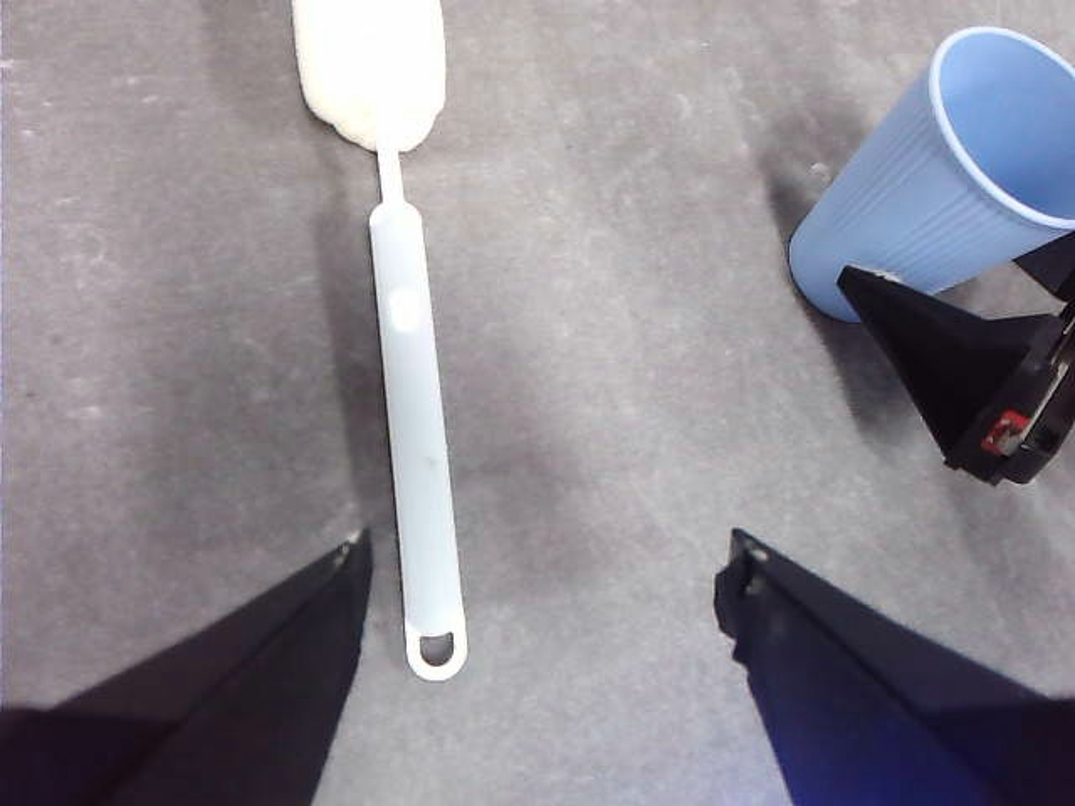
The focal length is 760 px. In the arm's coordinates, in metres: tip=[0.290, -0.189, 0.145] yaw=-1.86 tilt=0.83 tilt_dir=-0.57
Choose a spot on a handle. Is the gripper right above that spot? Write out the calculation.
Handle: at (434, 620)
Spot straight below the gripper: (429, 652)
Error right in the picture ≈ 0.000 m
Error up in the picture ≈ 0.008 m
Picture right, in the arm's axes = (cos(yaw), sin(yaw)) = (cos(-1.86), sin(-1.86)) = (-0.285, -0.958)
Picture up, in the arm's axes = (-sin(yaw), cos(yaw)) = (0.958, -0.285)
Move = error right * picture right + error up * picture up = 0.000 * (-0.285, -0.958) + 0.008 * (0.958, -0.285) = (0.008, -0.002) m
Target = tip + move = (0.290, -0.189) + (0.008, -0.002) = (0.298, -0.191) m
Length of the move = sqrt(0.008^2 + (-0.002)^2) = 0.008 m
Lined up (within 0.02 m)? 0.008 < 0.02, so yes
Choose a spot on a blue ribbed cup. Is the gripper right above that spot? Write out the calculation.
Blue ribbed cup: at (958, 185)
Spot straight below the gripper: (429, 652)
Error right in the picture ≈ 0.161 m
Error up in the picture ≈ 0.150 m
Picture right, in the arm's axes = (cos(yaw), sin(yaw)) = (cos(-1.86), sin(-1.86)) = (-0.285, -0.958)
Picture up, in the arm's axes = (-sin(yaw), cos(yaw)) = (0.958, -0.285)
Move = error right * picture right + error up * picture up = 0.161 * (-0.285, -0.958) + 0.150 * (0.958, -0.285) = (0.098, -0.197) m
Target = tip + move = (0.290, -0.189) + (0.098, -0.197) = (0.388, -0.386) m
Length of the move = sqrt(0.098^2 + (-0.197)^2) = 0.220 m
Lined up (within 0.02 m)? 0.220 >= 0.02, so no
